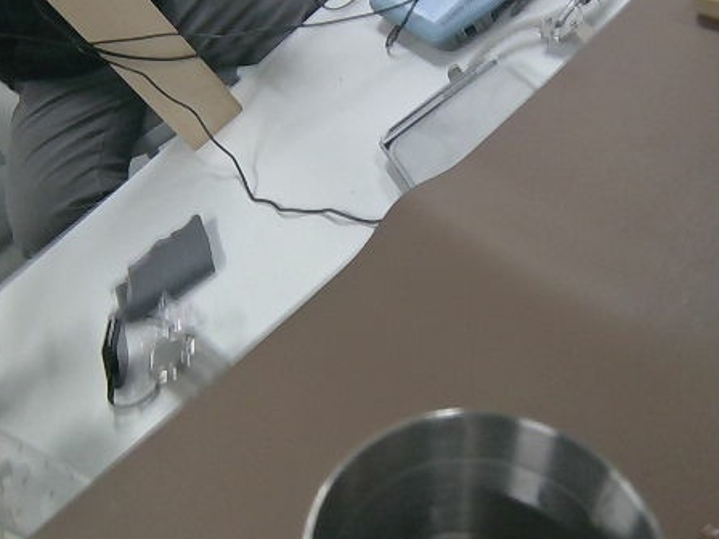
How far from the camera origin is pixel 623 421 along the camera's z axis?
0.330m

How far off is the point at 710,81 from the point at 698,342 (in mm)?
184

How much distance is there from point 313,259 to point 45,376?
1.210ft

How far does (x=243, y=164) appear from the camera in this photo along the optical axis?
95.3 centimetres

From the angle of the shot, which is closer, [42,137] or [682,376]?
[682,376]

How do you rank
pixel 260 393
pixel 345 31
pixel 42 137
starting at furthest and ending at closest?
pixel 42 137
pixel 345 31
pixel 260 393

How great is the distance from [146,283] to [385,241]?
42.4cm

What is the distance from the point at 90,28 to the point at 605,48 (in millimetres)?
688

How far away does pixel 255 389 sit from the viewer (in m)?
0.486

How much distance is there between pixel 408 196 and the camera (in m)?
0.517

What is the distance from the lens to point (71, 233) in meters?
1.122

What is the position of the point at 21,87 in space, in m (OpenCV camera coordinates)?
(-0.603, -0.327, 1.360)

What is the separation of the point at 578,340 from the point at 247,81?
34.14 inches

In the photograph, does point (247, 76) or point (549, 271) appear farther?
point (247, 76)

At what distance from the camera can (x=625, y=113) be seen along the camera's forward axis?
17.89 inches

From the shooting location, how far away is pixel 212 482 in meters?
0.456

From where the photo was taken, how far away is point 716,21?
0.460 m

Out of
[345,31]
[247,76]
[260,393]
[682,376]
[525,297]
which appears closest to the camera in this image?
[682,376]

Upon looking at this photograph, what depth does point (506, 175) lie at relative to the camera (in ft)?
1.572

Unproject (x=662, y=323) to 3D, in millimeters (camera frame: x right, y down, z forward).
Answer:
(144, 26, 350)

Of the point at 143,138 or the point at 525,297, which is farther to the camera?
the point at 143,138

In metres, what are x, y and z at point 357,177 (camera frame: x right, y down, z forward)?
(-0.002, -0.097, 0.782)

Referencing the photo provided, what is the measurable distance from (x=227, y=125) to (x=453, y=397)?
0.760 m
